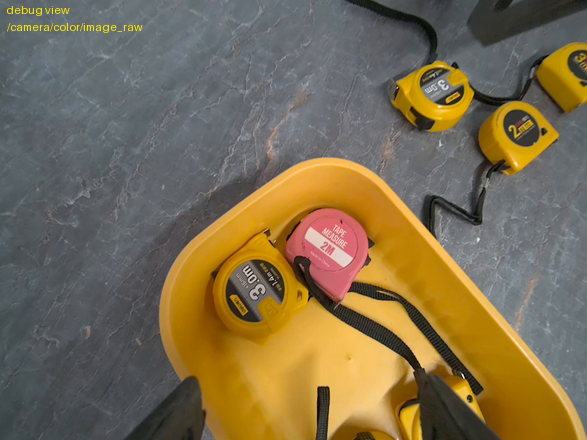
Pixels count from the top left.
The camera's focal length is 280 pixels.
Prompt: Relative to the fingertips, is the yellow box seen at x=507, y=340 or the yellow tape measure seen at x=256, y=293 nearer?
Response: the yellow tape measure

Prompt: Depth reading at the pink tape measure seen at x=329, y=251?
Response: 206 mm

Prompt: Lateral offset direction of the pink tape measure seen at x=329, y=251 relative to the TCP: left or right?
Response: right

